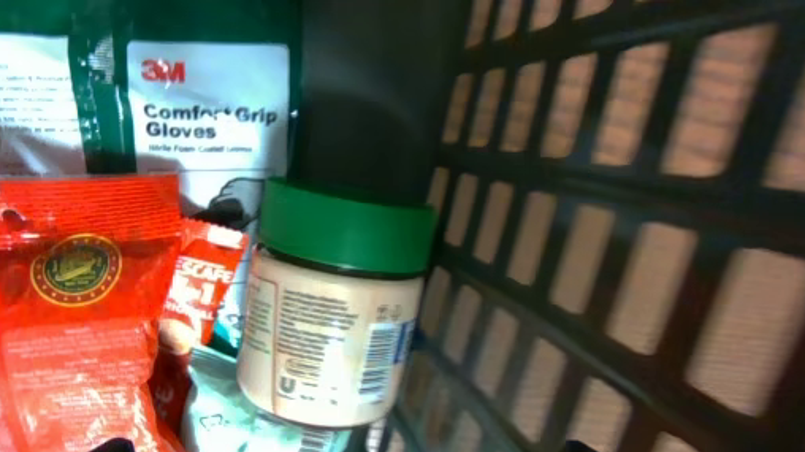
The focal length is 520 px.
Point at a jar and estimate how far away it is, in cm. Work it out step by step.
Position in the image: (330, 310)
Edge pixels: (311, 426), (353, 193)
Apparent size = √((353 − 311)² + (426 − 193)²) = 237 px
Actual size ≈ 8.5 cm
Depth = focal length × actual size / apparent size = 520 × 8.5 / 237 = 18.6 cm
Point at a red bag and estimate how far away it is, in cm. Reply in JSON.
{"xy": [5, 349], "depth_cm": 17.5}
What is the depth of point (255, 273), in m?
0.190
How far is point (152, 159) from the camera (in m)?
0.210
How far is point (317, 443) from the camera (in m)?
0.220
